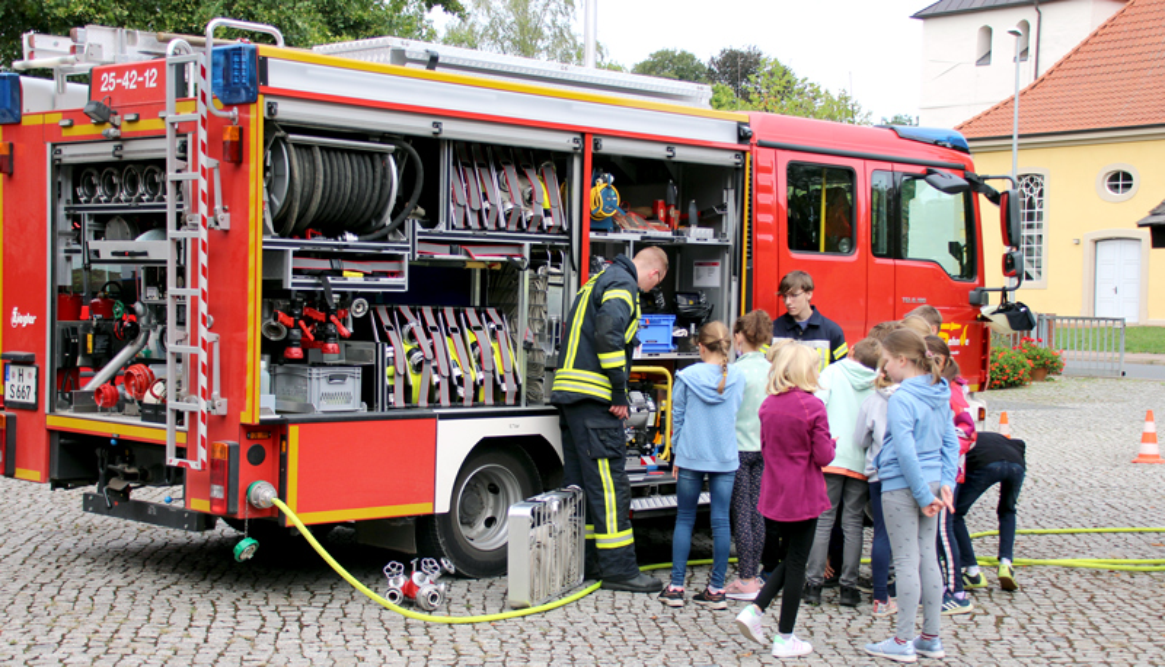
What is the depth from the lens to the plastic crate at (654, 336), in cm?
770.3
